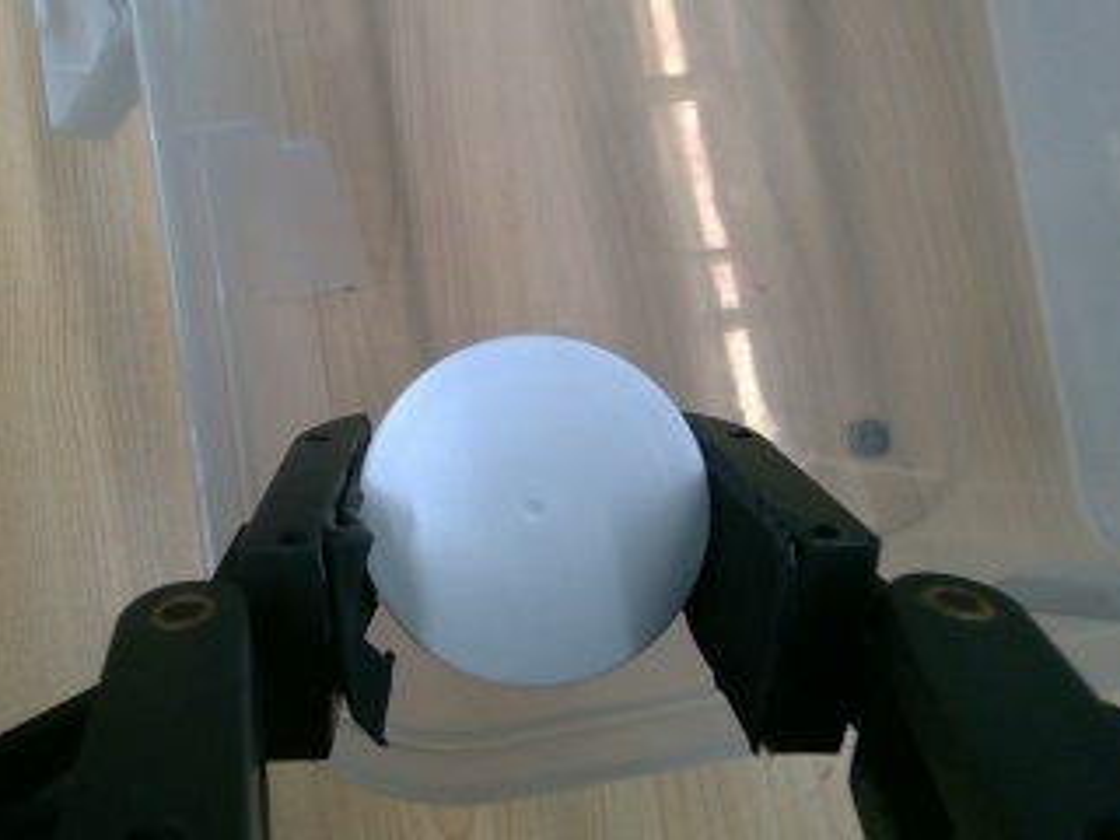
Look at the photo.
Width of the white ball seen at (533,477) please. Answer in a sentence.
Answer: The breadth of the white ball seen at (533,477) is about 4.0 centimetres.
